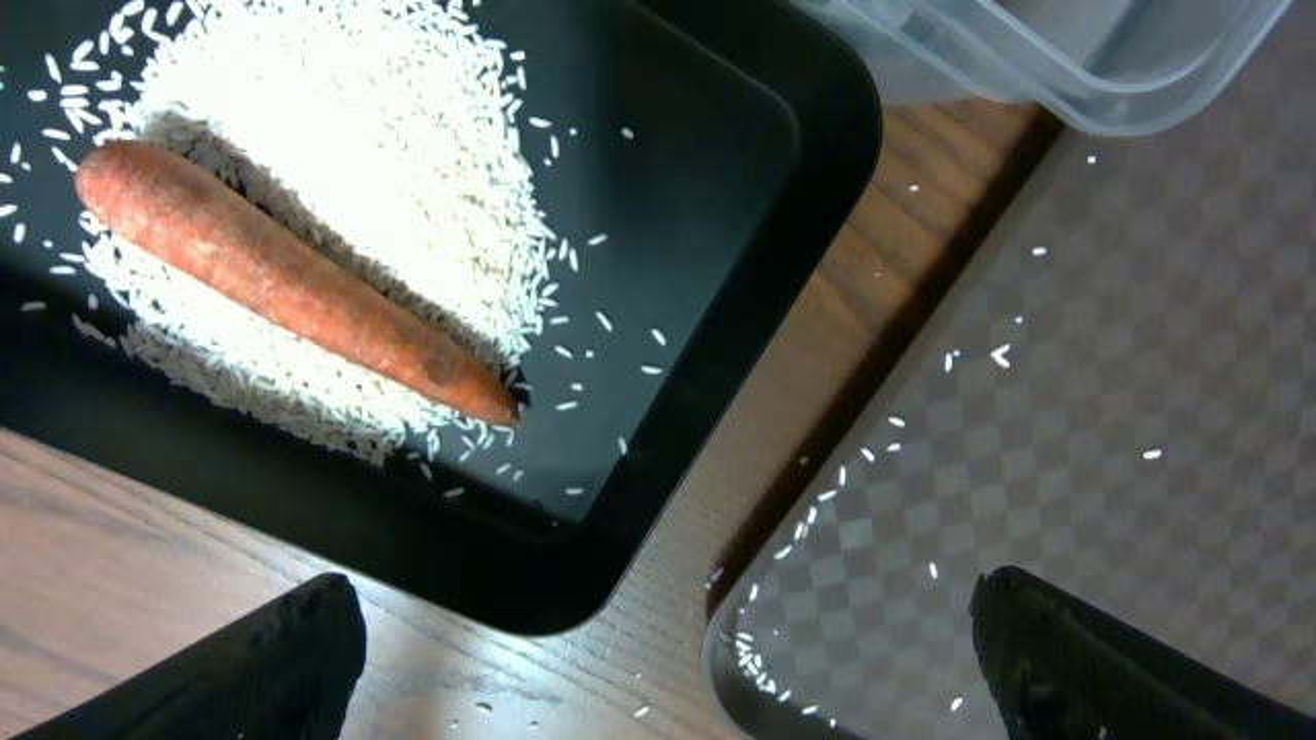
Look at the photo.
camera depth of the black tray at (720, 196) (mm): 205
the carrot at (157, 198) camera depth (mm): 168
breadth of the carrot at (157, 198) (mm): 22
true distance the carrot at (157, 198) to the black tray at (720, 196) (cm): 15.1
